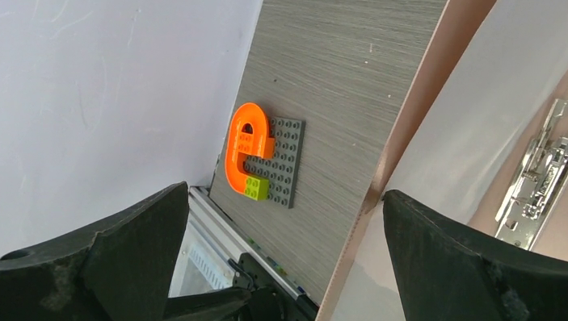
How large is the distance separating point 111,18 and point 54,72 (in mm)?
111

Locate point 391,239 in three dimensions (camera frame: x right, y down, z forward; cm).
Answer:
(4.2, 3.1, 13.5)

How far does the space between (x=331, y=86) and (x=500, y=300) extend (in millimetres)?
418

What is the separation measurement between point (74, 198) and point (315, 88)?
43.9 centimetres

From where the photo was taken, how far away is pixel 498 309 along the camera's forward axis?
0.066m

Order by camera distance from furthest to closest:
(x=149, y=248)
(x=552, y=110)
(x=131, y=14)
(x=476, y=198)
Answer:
(x=131, y=14) → (x=476, y=198) → (x=552, y=110) → (x=149, y=248)

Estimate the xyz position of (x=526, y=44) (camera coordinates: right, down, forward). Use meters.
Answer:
(0.194, -0.093, 0.272)

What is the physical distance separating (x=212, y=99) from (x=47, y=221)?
1.128 feet

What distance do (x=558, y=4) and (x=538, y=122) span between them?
0.095m

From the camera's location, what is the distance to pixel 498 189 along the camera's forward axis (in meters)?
0.314

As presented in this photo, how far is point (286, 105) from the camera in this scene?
20.78 inches

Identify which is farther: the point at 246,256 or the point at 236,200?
the point at 236,200

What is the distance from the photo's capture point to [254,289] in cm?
54.5

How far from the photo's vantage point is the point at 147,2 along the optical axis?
1.733 feet

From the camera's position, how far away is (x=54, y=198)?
0.567m

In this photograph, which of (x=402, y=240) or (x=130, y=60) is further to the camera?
(x=130, y=60)

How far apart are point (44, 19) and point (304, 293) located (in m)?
0.511

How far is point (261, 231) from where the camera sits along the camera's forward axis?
56.4 cm

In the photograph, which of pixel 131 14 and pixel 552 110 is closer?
pixel 552 110

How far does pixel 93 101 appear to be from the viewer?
0.541m

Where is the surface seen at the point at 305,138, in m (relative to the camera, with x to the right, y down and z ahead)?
(0.030, -0.032, 0.498)

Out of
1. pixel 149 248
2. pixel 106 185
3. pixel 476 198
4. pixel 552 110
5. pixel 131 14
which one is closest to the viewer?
pixel 149 248

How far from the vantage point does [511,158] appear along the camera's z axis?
30.8 cm
